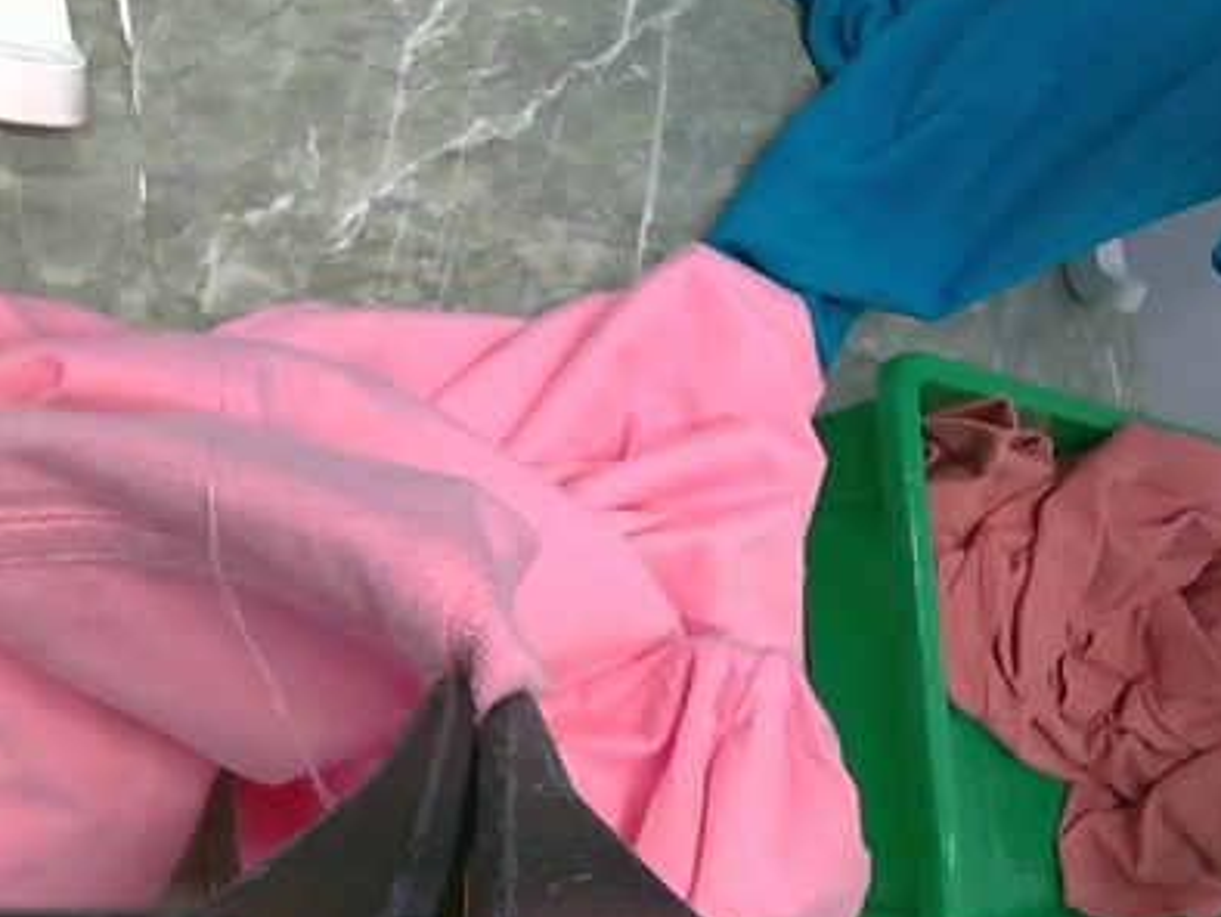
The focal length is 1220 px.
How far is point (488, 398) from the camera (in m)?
0.355
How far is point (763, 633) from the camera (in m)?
0.355
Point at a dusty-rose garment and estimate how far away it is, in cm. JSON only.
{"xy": [1145, 639], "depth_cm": 57.5}
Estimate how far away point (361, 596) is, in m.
0.163
